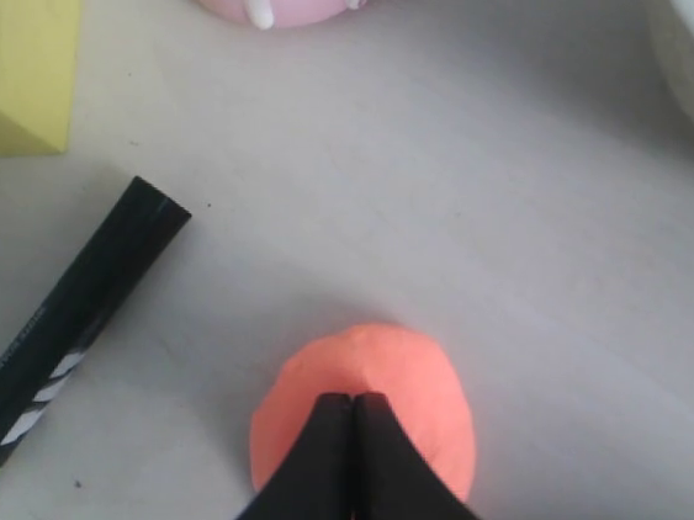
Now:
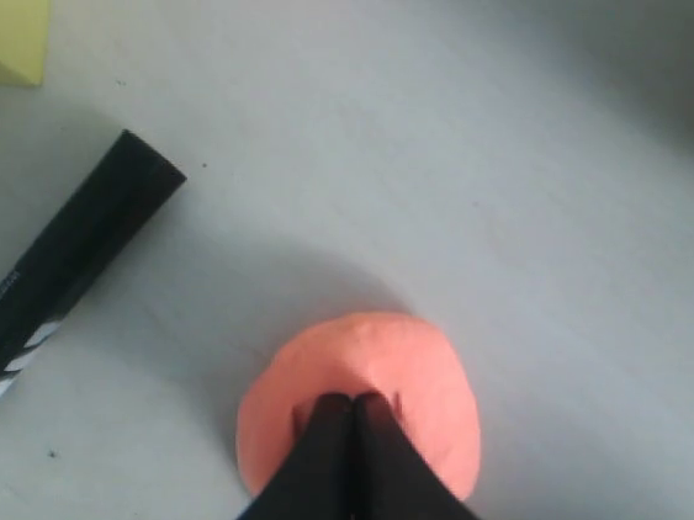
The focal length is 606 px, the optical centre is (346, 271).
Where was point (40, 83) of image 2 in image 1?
[64, 150]
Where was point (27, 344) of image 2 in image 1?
[53, 375]
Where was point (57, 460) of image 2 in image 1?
[82, 490]
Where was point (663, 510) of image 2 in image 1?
[674, 500]
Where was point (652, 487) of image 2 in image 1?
[659, 476]
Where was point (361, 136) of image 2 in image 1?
[347, 167]
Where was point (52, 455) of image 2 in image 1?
[78, 485]
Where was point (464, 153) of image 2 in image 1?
[441, 174]
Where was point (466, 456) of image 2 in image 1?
[467, 452]
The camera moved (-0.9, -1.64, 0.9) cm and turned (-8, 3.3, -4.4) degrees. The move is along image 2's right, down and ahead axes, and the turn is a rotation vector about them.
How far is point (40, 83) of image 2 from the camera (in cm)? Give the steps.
In image 1: (64, 150)
Lens distortion: small
Without the rotation = (64, 150) rotated by (8, -3.3, 4.4) degrees = (22, 29)
Disparity in y = 29 − 83 = -54 px
Pixels from centre = 29 − 271 = -242 px
Depth = (focal length × move down − pixels from centre × move ahead) / disparity = (606 × (-1.64) − (-242) × 0.9) / (-54) = (-993.84 − (-217.8)) / (-54) = -776.04 / (-54) = 14.4 cm
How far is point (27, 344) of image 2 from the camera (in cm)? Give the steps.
In image 1: (53, 375)
Lens distortion: small
Without the rotation = (53, 375) rotated by (8, -3.3, 4.4) degrees = (8, 267)
Disparity in y = 267 − 344 = -77 px
Pixels from centre = 267 − 271 = -4 px
Depth = (focal length × move down − pixels from centre × move ahead) / disparity = (606 × (-1.64) − (-4) × 0.9) / (-77) = (-993.84 − (-3.6)) / (-77) = -990.24 / (-77) = 12.9 cm
